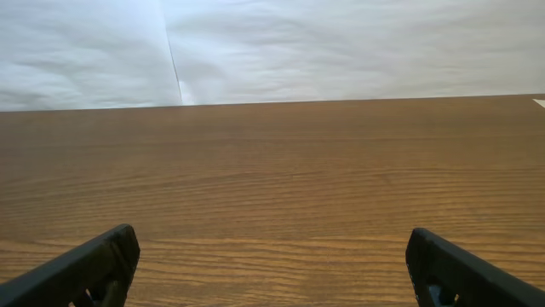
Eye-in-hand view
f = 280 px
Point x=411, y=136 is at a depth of 0.477 meters.
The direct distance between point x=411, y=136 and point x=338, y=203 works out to 0.221 meters.
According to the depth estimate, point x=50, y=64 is 0.601 meters from the camera.
